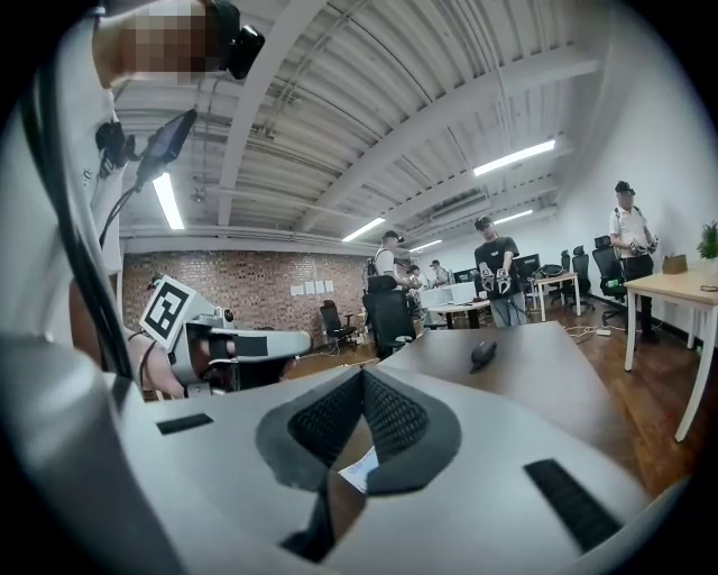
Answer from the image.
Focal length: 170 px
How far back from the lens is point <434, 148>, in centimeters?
202.0
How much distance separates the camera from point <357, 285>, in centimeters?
504.5
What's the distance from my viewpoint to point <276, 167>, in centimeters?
199.7
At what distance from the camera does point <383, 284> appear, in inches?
65.6
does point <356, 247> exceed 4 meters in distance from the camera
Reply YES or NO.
YES
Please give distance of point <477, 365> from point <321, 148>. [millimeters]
2607
